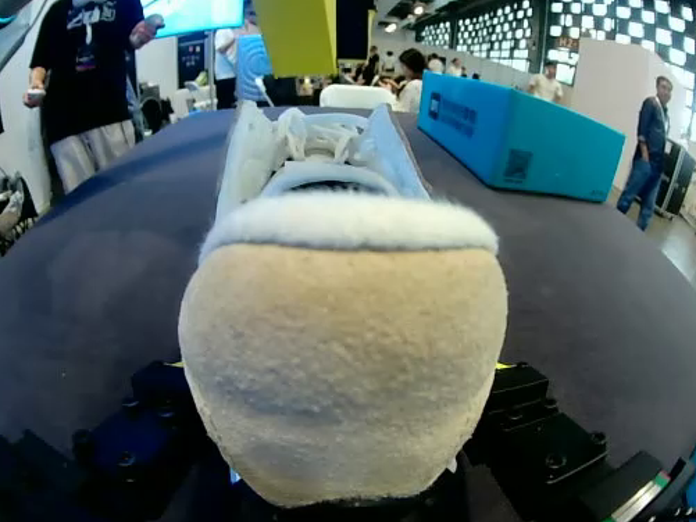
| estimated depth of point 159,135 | 53.0 cm. |
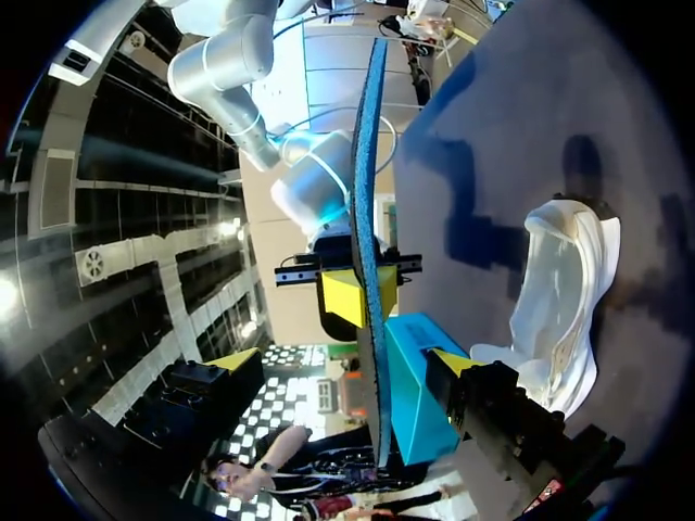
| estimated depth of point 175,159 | 404.6 cm. |
